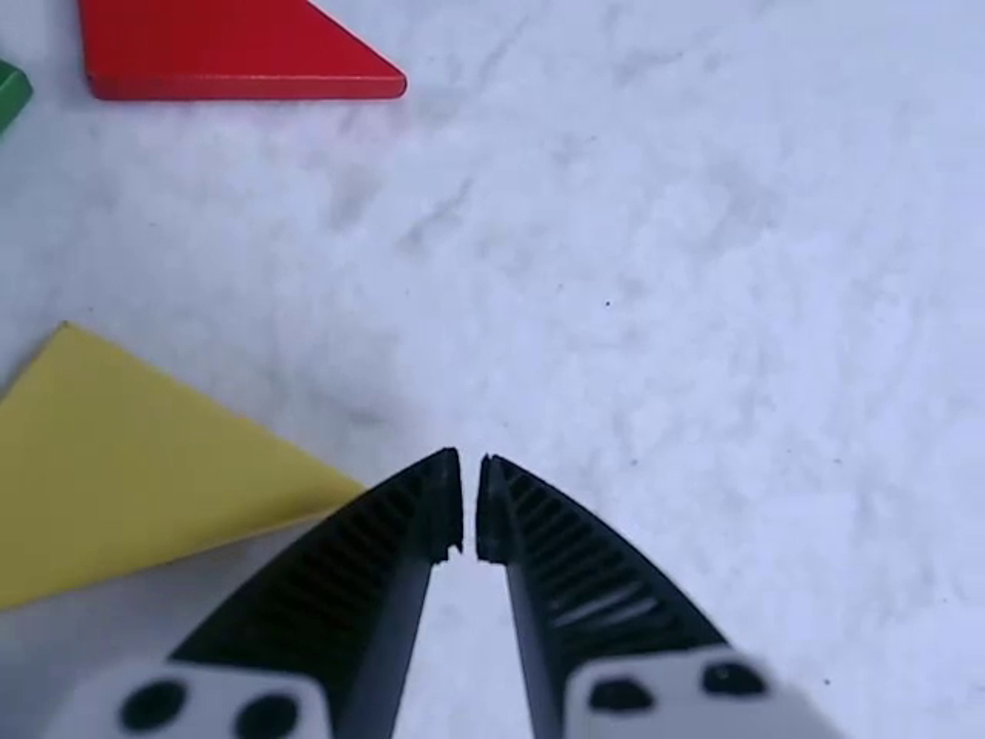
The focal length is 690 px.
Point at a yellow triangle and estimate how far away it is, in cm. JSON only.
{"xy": [123, 456], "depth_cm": 13.1}
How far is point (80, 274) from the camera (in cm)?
14.2
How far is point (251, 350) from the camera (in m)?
0.148
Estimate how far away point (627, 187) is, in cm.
18.7
